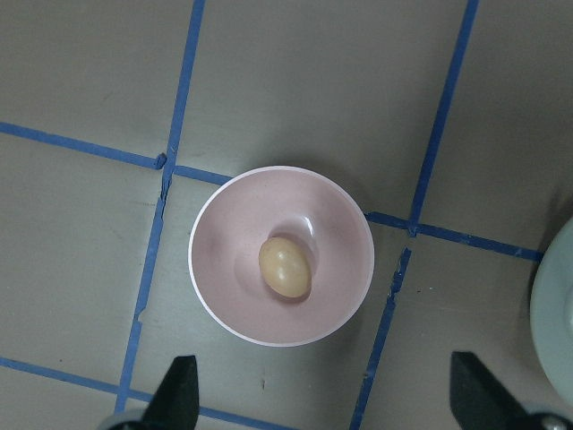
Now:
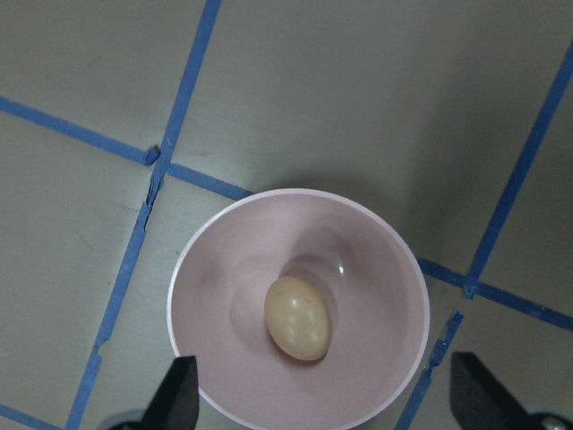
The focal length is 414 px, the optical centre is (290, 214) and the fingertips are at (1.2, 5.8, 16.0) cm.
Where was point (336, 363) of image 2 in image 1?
[314, 305]
